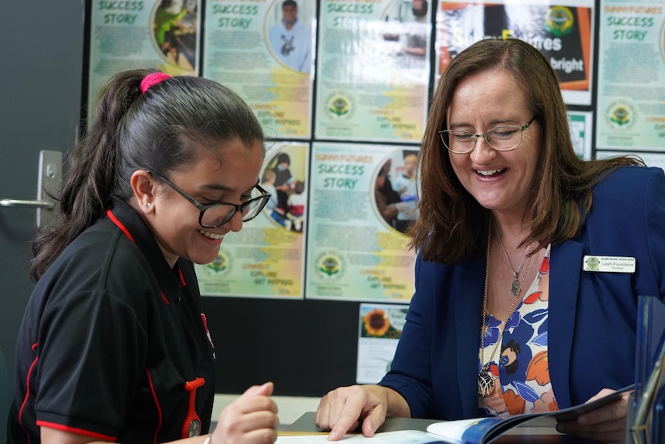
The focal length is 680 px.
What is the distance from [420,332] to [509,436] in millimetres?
552

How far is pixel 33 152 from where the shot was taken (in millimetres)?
2469

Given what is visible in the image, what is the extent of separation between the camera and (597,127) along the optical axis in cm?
267

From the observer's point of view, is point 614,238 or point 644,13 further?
point 644,13

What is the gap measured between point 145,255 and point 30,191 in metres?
1.56

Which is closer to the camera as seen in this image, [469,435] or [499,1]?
[469,435]

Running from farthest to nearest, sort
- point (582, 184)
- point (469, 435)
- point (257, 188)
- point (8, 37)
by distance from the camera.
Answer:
point (8, 37) > point (582, 184) > point (257, 188) > point (469, 435)

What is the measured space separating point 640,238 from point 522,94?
0.38m

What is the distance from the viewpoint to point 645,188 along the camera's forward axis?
55.9 inches

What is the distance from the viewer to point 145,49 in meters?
2.71

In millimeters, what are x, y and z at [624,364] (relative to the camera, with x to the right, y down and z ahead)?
(572, 280, 1325)

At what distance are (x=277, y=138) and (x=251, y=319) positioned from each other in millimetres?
730

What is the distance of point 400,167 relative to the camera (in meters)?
2.69

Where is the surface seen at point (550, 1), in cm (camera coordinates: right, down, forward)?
(84, -85, 262)

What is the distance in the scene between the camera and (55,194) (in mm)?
2252

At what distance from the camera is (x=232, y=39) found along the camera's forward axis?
106 inches

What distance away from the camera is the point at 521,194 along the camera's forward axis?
1.51 metres

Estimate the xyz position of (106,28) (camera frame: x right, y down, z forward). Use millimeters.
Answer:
(-905, -773, 2713)

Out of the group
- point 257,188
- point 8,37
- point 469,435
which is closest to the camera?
point 469,435

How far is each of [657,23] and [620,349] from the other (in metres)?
1.79

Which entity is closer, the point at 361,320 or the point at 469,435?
the point at 469,435

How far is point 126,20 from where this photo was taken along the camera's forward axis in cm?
270

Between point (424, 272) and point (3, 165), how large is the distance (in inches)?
65.5
